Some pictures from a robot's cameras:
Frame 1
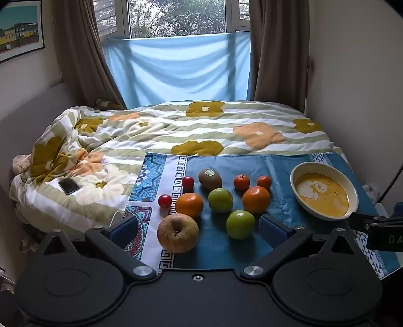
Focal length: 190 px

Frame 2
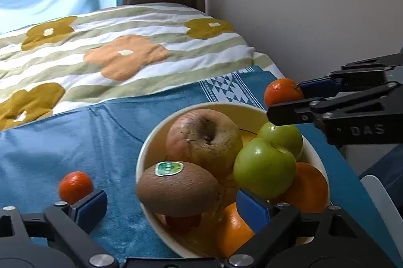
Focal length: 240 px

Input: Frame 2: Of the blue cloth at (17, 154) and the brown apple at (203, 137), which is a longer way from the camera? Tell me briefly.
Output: The blue cloth, I'd say.
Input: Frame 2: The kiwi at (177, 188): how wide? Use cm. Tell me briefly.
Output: It measures about 4.2 cm.
